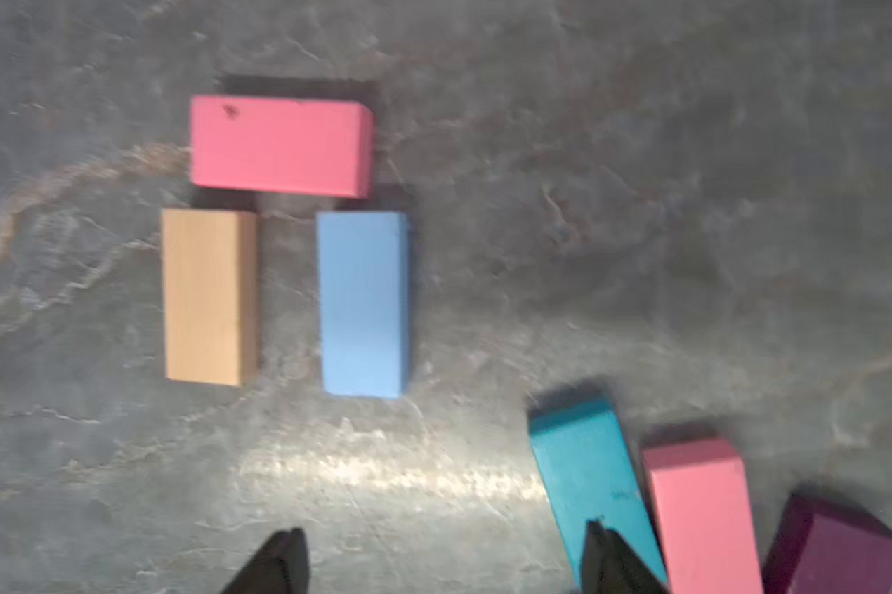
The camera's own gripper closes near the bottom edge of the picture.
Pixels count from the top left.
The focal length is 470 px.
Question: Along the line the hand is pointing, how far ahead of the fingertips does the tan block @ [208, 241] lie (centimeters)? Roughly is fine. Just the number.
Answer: 10

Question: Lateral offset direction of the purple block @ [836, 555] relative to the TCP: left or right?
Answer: right

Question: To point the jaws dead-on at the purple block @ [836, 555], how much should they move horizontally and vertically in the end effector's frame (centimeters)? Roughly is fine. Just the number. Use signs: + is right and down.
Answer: [13, 5]

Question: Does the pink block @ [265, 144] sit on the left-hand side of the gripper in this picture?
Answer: yes

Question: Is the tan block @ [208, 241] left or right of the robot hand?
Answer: left

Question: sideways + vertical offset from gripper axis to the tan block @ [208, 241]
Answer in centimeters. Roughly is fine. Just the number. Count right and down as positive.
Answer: [-8, -3]

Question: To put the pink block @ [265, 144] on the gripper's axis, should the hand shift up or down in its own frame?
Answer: up

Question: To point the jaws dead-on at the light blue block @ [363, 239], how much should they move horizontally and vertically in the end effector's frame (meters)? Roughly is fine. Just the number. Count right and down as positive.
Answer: [-0.03, -0.03]

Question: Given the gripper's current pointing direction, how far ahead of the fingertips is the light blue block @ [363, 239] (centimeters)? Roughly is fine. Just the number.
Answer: 9

